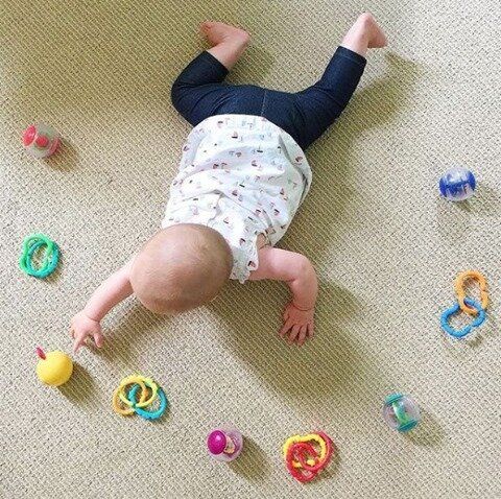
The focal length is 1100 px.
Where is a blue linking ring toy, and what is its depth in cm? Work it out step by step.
Position in the image: (467, 328)
Edges: (443, 329), (483, 309)
Size in the image = sqrt((483 - 443)^2 + (329 - 309)^2) = 45 px
Physical size ≈ 7.2 cm
Depth = focal length * physical size / size in the image = 1100 * 7.2 / 45 = 176.0 cm
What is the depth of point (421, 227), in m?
1.78
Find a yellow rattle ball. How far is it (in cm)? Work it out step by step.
Position in the image: (53, 367)
Edges: (37, 354), (68, 379)
Size in the image = sqrt((68 - 37)^2 + (379 - 354)^2) = 40 px
Physical size ≈ 6.3 cm
Depth = focal length * physical size / size in the image = 1100 * 6.3 / 40 = 173.2 cm
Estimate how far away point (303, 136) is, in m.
1.77
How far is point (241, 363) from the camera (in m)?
1.77
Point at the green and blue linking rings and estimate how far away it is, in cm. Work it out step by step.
Position in the image: (46, 258)
Edges: (37, 278), (41, 234)
Size in the image = sqrt((41 - 37)^2 + (278 - 234)^2) = 44 px
Physical size ≈ 7.1 cm
Depth = focal length * physical size / size in the image = 1100 * 7.1 / 44 = 177.5 cm
